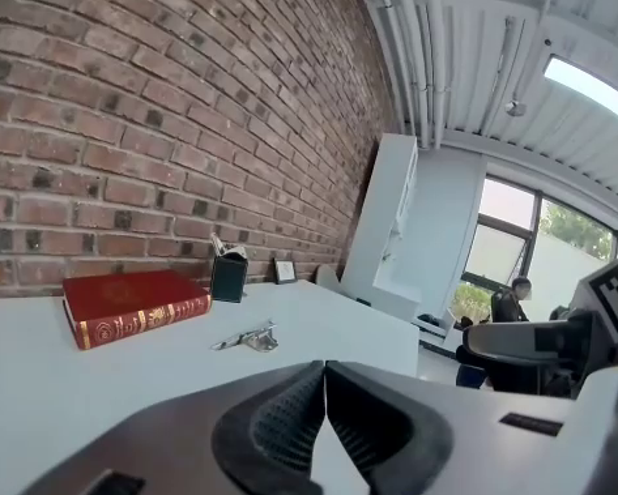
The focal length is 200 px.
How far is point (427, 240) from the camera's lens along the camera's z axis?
211.0cm

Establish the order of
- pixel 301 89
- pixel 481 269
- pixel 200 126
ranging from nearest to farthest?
pixel 200 126, pixel 301 89, pixel 481 269

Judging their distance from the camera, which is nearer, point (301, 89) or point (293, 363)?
point (293, 363)

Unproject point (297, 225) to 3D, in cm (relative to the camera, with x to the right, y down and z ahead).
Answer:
(-5.3, -10.1, 88.8)

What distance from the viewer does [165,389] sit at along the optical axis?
18.1cm

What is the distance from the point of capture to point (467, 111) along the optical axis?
1.627m

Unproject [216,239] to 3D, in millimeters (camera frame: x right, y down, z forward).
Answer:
(-225, -22, 457)

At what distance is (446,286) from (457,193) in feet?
3.741

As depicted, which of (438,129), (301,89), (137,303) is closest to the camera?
(137,303)

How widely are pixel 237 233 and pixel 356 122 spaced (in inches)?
39.05

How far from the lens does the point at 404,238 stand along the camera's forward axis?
2.222 metres

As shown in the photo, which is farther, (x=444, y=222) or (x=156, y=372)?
(x=444, y=222)

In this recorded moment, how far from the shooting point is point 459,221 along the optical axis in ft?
6.506

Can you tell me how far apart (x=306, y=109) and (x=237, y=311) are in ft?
2.564

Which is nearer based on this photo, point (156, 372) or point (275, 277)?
point (156, 372)

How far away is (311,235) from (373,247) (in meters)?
0.521

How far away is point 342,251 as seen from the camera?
1.429 m

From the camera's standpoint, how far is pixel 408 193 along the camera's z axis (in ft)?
4.983

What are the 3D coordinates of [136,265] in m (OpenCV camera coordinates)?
(-0.407, 0.034, 0.381)

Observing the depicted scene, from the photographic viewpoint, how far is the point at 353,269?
1365 mm

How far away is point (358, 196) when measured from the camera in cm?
141.6

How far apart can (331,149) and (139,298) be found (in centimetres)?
97.7

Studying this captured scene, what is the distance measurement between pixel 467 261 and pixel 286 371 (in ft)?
9.442
